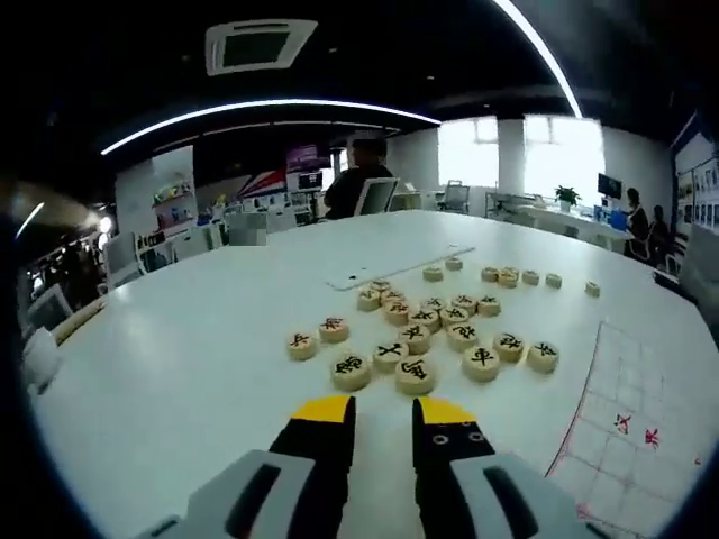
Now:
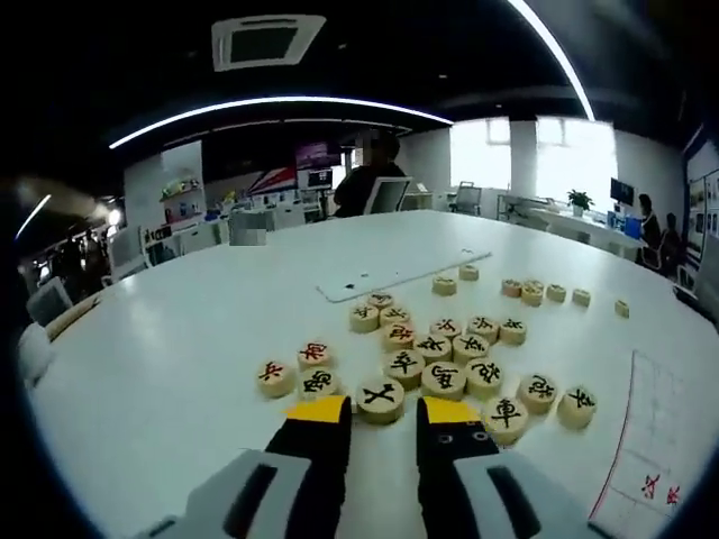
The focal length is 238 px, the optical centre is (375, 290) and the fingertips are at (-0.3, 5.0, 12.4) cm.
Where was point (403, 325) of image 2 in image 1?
[400, 302]
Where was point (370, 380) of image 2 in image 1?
[379, 339]
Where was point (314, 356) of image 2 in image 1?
[332, 326]
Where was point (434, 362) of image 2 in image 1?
[425, 326]
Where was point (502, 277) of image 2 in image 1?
[483, 266]
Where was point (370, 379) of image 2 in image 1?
[379, 339]
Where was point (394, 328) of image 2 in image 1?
[393, 304]
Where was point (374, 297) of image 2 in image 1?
[375, 283]
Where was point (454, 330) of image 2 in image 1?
[440, 305]
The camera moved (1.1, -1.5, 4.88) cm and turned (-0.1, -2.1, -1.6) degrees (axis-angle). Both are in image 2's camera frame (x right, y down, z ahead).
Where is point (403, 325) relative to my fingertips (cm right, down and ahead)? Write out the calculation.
In image 1: (400, 302)
Lens distortion: small
With the camera's turn undone = (400, 302) rotated by (0.1, 2.1, 1.6) degrees = (409, 302)
Shift in y = 302 - 325 = -23 px
Pixels from centre = 302 - 290 = 12 px
Depth = (focal length · move down - pixels from centre · move ahead) / shift = (238 · (-1.5) - 12 · 4.88) / (-23) = (-357 - 58.56) / (-23) = -415.56 / (-23) = 18.1 cm
Right of the camera = (x - centre x) · depth / focal length = (403 - 375) · 18.1 / 238 = 2.1 cm
Down from the camera = (y - centre y) · depth / focal length = (325 - 290) · 18.1 / 238 = 2.7 cm
Offset = (right, down, depth) - fingertips = (2.1, 2.7, 18.1) - (-0.3, 5.0, 12.4) = (2.4, -2.3, 5.7) cm
Between the fingers? no
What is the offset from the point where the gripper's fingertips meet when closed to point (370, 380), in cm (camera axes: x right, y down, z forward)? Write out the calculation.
In image 1: (379, 339)
Lens distortion: too large to triangulate
Depth ≈ 13.0 cm
Right of the camera ≈ -0.3 cm
Down from the camera ≈ 5.2 cm
Offset = (right, down, depth) - fingertips = (-0.3, 5.2, 13.0) - (-0.3, 5.0, 12.4) = (0.0, 0.2, 0.6) cm
Between the fingers? maybe
